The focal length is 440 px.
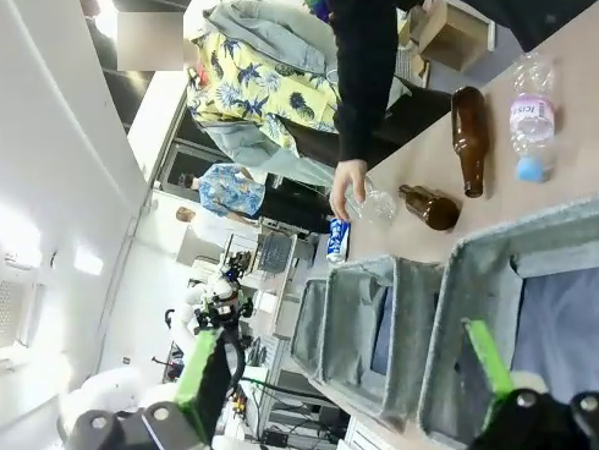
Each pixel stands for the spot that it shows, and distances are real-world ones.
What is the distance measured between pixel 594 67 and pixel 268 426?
2415 millimetres

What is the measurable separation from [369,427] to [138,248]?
196.92 inches

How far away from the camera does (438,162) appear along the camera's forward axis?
30.14 inches

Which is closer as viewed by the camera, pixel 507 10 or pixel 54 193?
pixel 507 10

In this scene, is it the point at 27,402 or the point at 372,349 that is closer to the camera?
the point at 372,349

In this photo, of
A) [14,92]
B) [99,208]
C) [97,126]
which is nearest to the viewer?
[14,92]

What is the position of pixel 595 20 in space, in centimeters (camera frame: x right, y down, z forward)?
(35.2, -24.5, 40.2)

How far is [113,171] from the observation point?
13.859 ft

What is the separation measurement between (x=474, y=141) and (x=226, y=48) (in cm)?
86.9

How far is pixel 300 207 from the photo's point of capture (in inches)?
179.88

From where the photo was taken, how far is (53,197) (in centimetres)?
302.7

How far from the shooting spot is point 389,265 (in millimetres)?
603

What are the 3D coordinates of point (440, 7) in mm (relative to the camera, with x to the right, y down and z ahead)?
(876, -1372, 2450)

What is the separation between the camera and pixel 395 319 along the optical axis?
1.764 ft

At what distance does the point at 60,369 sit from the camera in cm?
368.5

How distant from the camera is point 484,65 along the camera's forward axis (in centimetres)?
240.3

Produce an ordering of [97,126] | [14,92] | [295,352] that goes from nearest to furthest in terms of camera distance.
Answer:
[295,352], [14,92], [97,126]

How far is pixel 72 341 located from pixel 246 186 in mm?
2386

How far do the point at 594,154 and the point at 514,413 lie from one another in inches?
15.77

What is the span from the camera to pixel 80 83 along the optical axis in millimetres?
2944

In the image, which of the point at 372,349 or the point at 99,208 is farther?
the point at 99,208

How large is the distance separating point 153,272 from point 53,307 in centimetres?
189.0

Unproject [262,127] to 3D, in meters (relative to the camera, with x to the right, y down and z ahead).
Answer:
(-0.120, -0.306, 1.369)
